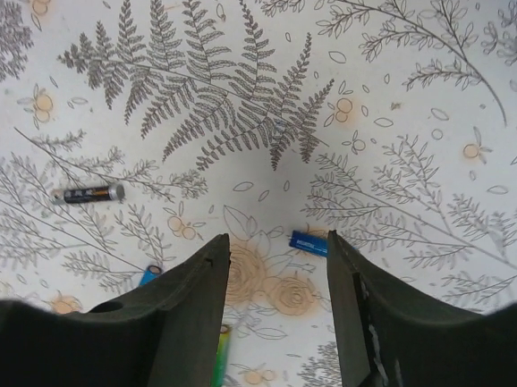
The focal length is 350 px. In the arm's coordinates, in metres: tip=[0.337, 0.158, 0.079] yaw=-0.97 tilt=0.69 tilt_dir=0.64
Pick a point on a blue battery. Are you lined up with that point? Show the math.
Blue battery: at (309, 243)
Spot straight below the gripper: (282, 207)
Gap right in the image ≈ 0.017 m
Gap up in the image ≈ -0.021 m
Image right, in the arm's axes = (cos(yaw), sin(yaw)) = (cos(-0.97), sin(-0.97)) = (0.565, -0.825)
Image up, in the arm's axes = (-sin(yaw), cos(yaw)) = (0.825, 0.565)
Move = gap right · image right + gap up · image up = 0.017 · (0.565, -0.825) + (-0.021) · (0.825, 0.565) = (-0.008, -0.026) m
Target = tip + move = (0.337, 0.158) + (-0.008, -0.026) = (0.329, 0.132) m
Length of the move = √((-0.008)² + (-0.026)²) = 0.027 m
Lined up (within 0.02 m)? 0.027 ≥ 0.02, so no
